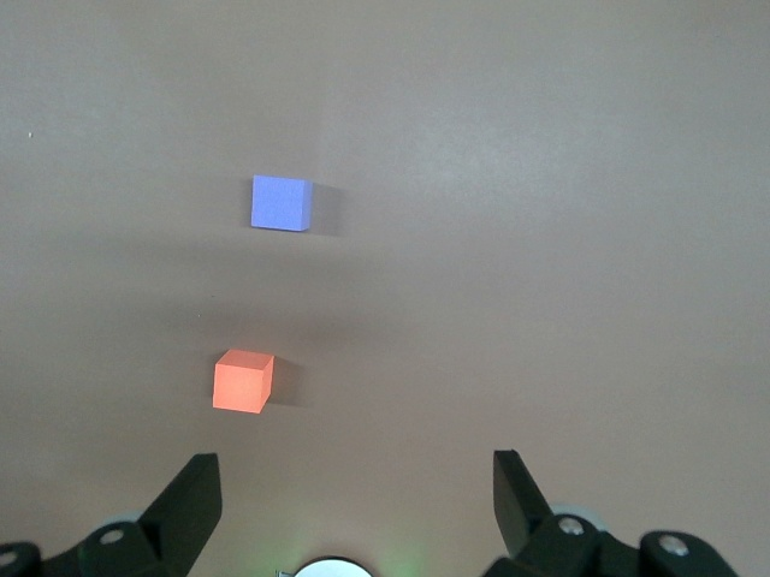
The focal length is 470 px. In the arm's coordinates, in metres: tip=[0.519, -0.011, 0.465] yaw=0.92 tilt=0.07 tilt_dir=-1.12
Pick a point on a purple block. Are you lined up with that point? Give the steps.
Purple block: pixel (282, 202)
Where the gripper would land: (388, 271)
Error right in the image ≈ -0.123 m
Error up in the image ≈ 0.092 m
Image right, in the arm's axes = (cos(yaw), sin(yaw)) = (cos(0.92), sin(0.92)) = (0.606, 0.796)
Image up, in the arm's axes = (-sin(yaw), cos(yaw)) = (-0.796, 0.606)
Move = error right × image right + error up × image up = -0.123 × (0.606, 0.796) + 0.092 × (-0.796, 0.606) = (-0.148, -0.042) m
Target = tip + move = (0.519, -0.011) + (-0.148, -0.042) = (0.371, -0.053) m
Distance to move = √((-0.148)² + (-0.042)²) = 0.154 m
Lined up (within 0.02 m)? 0.154 ≥ 0.02, so no
